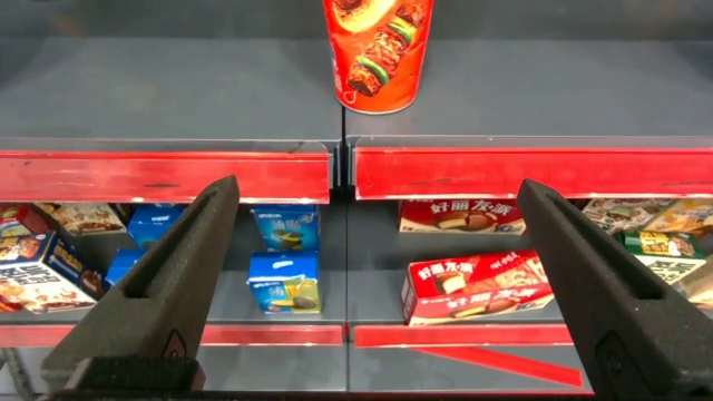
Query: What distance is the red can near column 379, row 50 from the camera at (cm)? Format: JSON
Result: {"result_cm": 23.4}
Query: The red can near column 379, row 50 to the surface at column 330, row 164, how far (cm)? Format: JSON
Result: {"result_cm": 8.1}
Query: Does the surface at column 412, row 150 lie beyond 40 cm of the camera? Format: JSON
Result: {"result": false}
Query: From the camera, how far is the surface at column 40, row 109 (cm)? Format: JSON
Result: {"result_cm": 28.3}
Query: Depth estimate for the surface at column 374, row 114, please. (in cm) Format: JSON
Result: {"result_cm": 27.0}
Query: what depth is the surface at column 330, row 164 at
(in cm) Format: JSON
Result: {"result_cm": 25.5}
